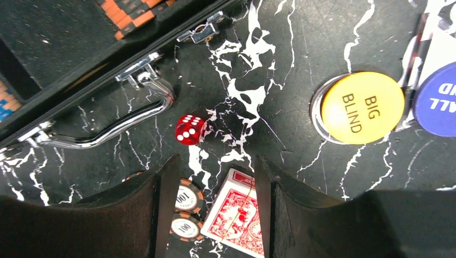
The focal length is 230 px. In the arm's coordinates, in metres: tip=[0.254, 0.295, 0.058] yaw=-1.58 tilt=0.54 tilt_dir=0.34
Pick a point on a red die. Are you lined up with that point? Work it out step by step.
Red die: at (190, 127)
Where the gripper would land: (227, 136)
Error right in the picture ≈ -0.023 m
Error up in the picture ≈ 0.012 m
Picture right, in the arm's axes = (cos(yaw), sin(yaw)) = (cos(-1.58), sin(-1.58)) = (-0.009, -1.000)
Picture up, in the arm's axes = (-sin(yaw), cos(yaw)) = (1.000, -0.009)
Move = error right * picture right + error up * picture up = -0.023 * (-0.009, -1.000) + 0.012 * (1.000, -0.009) = (0.012, 0.023) m
Goal = tip + move = (0.254, 0.295) + (0.012, 0.023) = (0.266, 0.318) m
Distance to move = sqrt(0.012^2 + 0.023^2) = 0.026 m
Lined up (within 0.02 m)? 0.026 >= 0.02, so no
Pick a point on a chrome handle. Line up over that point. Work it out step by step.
Chrome handle: at (54, 140)
Where the gripper would land: (227, 136)
Error right in the picture ≈ -0.127 m
Error up in the picture ≈ 0.001 m
Picture right, in the arm's axes = (cos(yaw), sin(yaw)) = (cos(-1.58), sin(-1.58)) = (-0.009, -1.000)
Picture up, in the arm's axes = (-sin(yaw), cos(yaw)) = (1.000, -0.009)
Move = error right * picture right + error up * picture up = -0.127 * (-0.009, -1.000) + 0.001 * (1.000, -0.009) = (0.002, 0.127) m
Goal = tip + move = (0.254, 0.295) + (0.002, 0.127) = (0.256, 0.422) m
Distance to move = sqrt(0.002^2 + 0.127^2) = 0.127 m
Lined up before moving (within 0.02 m)? 0.127 >= 0.02, so no
